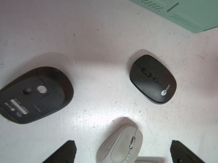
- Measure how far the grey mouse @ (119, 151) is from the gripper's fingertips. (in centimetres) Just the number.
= 9.3
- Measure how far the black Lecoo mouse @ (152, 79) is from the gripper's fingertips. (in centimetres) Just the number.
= 11.0
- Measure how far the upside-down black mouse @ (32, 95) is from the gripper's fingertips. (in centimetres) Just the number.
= 12.7
